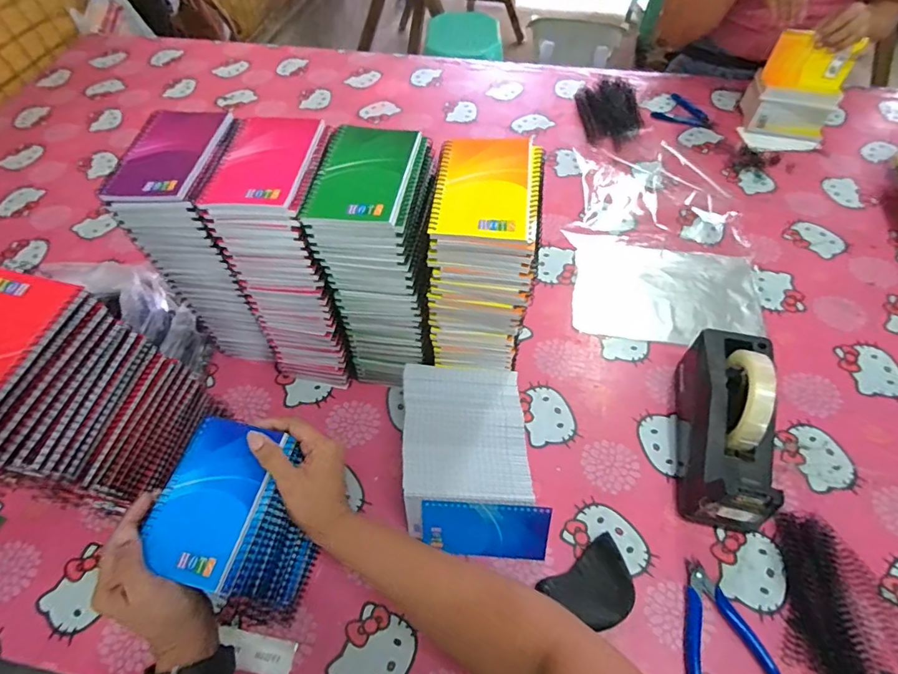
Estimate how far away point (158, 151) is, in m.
0.457
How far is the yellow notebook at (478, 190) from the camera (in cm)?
42.5
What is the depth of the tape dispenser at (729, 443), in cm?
52.5
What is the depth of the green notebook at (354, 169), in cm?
43.8
